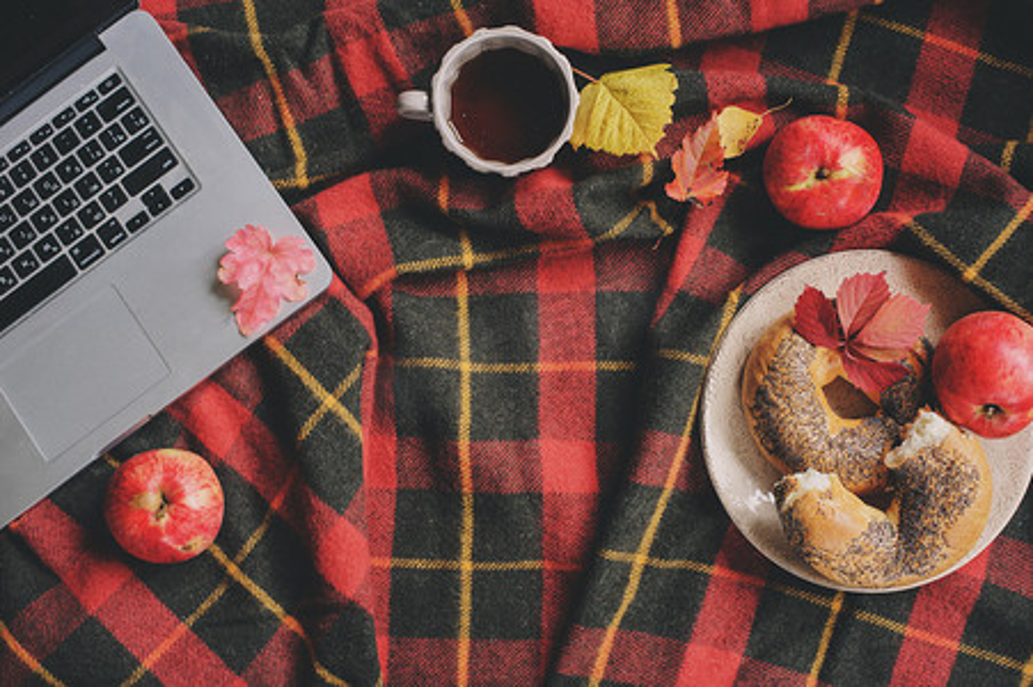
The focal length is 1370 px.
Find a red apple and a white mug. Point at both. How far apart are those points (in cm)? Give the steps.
Red apple: at (163, 504), depth ≈ 92.1 cm
White mug: at (500, 101), depth ≈ 93.5 cm
Difference across the image ≈ 35.5 cm
Depth difference = 93.5 - 92.1 = 1.4 cm
Total distance = sqrt(difference across the image^2 + depth difference^2) = sqrt(35.5^2 + 1.4^2) = 35.5 cm
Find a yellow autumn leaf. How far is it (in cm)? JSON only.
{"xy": [626, 111], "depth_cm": 94.4}
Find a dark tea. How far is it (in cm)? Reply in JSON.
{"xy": [507, 106], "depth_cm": 93.5}
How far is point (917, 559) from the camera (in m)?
0.910
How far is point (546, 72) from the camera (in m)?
0.932
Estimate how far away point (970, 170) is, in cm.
94.2
